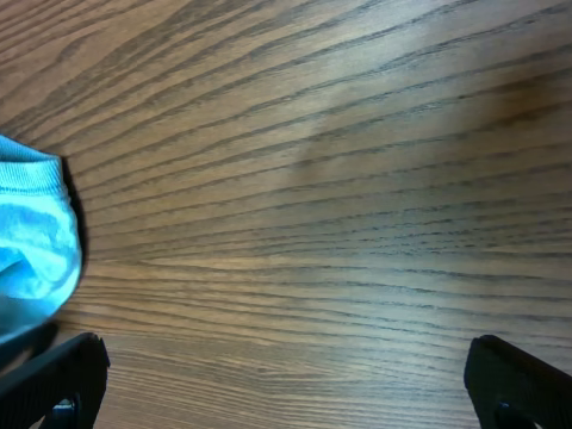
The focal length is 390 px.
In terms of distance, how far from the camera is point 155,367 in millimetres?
265

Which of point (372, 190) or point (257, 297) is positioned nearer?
point (372, 190)

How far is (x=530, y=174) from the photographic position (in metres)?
0.13

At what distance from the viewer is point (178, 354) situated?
0.25m

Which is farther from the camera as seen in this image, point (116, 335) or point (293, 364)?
point (116, 335)

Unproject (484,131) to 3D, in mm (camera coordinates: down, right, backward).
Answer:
(-29, 69, -134)

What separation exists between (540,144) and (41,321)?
0.32 metres

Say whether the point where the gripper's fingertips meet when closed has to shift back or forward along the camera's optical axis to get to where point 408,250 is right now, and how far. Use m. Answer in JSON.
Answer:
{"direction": "forward", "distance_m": 0.068}

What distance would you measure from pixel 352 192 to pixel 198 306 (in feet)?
0.39

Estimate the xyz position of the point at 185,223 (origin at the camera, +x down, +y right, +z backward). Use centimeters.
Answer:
(0.5, -5.3, -20.3)

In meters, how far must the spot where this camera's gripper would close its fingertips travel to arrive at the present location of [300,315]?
0.10

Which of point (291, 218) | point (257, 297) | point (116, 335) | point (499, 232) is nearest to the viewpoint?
point (499, 232)

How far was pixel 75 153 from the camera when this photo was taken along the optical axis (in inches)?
8.39

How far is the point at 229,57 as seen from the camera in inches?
6.25

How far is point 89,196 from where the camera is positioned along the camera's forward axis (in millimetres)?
223

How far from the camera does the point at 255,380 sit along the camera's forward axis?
9.11 inches

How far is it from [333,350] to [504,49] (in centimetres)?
15.2

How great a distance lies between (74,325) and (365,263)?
0.23 m

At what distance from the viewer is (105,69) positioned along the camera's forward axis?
0.18 m

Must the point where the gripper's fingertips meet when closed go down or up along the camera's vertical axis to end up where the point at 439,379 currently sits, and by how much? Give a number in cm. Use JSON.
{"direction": "down", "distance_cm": 4.4}

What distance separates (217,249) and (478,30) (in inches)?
5.81

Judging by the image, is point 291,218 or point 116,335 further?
point 116,335

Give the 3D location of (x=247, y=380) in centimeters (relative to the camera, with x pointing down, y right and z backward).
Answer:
(10.1, -2.3, -23.4)

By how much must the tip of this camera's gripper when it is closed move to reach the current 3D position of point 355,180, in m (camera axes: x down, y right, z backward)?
(-0.048, 0.029, -0.064)

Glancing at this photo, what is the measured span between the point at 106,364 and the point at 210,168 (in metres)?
0.11

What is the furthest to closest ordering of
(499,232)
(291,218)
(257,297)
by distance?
(257,297) → (291,218) → (499,232)

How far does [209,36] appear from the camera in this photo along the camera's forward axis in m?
0.16
